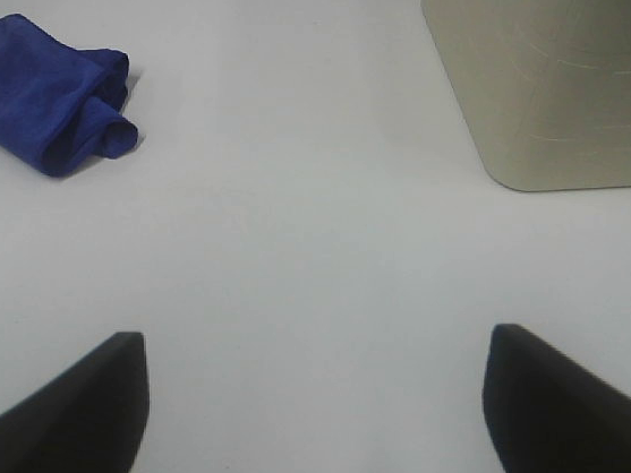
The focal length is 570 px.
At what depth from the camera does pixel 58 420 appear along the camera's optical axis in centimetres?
8.3

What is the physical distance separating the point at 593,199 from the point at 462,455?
251 millimetres

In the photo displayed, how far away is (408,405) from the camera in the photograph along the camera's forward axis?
36.4 centimetres

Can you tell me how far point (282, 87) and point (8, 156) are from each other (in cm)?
25.4

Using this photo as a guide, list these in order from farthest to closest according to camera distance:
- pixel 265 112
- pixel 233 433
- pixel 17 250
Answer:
pixel 265 112 → pixel 17 250 → pixel 233 433

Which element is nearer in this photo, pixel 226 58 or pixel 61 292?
pixel 61 292

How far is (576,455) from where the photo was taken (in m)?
0.087

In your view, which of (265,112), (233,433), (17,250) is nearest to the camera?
(233,433)

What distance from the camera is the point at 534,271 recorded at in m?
0.430

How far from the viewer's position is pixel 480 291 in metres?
0.418

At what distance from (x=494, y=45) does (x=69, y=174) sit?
1.187ft

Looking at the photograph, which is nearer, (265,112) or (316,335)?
(316,335)

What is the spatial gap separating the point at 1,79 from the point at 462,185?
0.408 metres

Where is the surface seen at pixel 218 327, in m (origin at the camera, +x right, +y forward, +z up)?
(-0.068, 0.395, -0.063)

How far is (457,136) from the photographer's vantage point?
0.519 m

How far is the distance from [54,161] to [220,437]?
27.3 centimetres

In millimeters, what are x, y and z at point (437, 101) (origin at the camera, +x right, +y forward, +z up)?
(119, 548, 131)

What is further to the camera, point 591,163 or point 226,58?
point 226,58

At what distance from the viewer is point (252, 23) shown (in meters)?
0.622

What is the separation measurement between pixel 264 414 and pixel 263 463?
0.095 feet

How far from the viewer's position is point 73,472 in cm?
8.7

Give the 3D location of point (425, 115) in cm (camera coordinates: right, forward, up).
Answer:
(10.4, 53.5, 11.4)

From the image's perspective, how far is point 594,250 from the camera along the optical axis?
44.3cm
